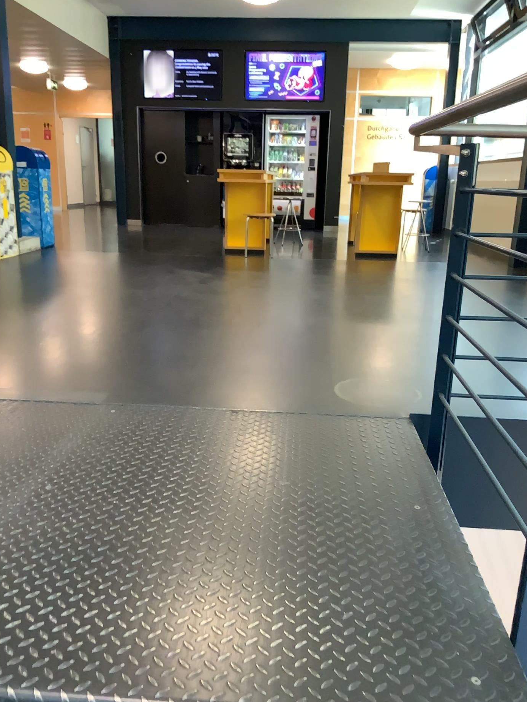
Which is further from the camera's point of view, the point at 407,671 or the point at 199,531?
the point at 199,531

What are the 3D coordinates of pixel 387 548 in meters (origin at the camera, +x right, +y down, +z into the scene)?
(0.29, 0.46, 1.42)

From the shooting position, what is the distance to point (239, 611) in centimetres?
119

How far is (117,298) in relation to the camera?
4.09m

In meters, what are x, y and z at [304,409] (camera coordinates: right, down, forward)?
(0.15, 0.22, 2.27)

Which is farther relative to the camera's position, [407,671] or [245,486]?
[245,486]

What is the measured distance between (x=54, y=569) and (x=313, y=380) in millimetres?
1465

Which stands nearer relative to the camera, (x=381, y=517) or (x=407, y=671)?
(x=407, y=671)

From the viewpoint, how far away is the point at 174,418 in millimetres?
2153

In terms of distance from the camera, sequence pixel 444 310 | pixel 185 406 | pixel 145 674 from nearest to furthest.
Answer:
pixel 145 674, pixel 444 310, pixel 185 406

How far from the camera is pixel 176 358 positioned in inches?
112

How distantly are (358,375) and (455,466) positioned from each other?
629 millimetres

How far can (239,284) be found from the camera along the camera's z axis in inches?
186

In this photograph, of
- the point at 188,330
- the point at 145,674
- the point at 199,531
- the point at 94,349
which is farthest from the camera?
the point at 188,330

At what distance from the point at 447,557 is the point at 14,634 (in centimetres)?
92

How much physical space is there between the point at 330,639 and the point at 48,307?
10.3 feet

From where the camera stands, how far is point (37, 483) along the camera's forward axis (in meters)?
1.67

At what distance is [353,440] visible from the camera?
2.00m

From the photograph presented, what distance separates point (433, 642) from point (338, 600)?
196mm

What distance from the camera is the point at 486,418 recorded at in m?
2.14

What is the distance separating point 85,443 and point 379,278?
139 inches

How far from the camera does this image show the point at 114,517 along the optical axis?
1.51 metres

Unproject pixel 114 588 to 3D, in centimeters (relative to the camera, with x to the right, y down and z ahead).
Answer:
(-31, 49, 125)
